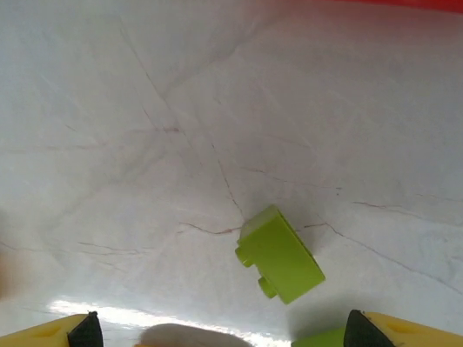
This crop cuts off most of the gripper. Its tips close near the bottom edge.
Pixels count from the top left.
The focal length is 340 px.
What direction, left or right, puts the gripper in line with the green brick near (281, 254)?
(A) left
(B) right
B
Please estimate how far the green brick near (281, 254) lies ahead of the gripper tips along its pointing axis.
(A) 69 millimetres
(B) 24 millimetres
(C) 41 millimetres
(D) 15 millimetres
C
